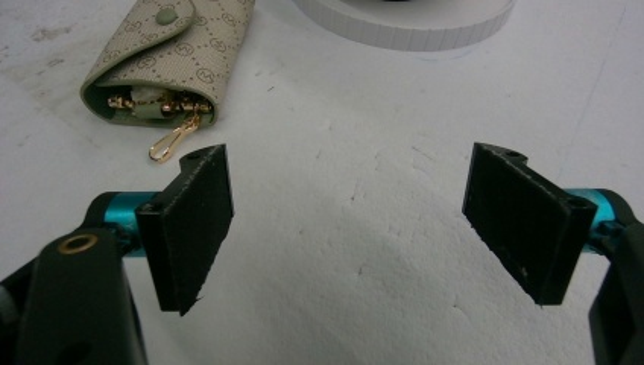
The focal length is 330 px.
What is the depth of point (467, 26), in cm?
20.1
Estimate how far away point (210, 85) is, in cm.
15.6
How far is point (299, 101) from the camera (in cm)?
17.8
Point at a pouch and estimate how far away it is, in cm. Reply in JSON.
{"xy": [155, 82], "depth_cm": 14.8}
